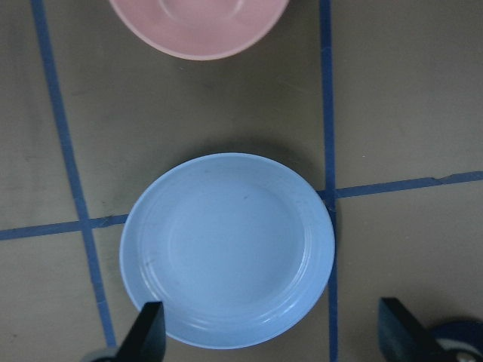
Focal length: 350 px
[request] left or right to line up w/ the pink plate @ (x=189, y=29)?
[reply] Easy: left.
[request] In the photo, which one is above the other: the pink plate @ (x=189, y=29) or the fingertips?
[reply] In the photo, the pink plate @ (x=189, y=29) is above the fingertips.
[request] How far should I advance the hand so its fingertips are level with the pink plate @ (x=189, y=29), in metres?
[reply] That'd be 0.137 metres.
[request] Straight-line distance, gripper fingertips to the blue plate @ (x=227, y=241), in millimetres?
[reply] My estimate: 185 millimetres.
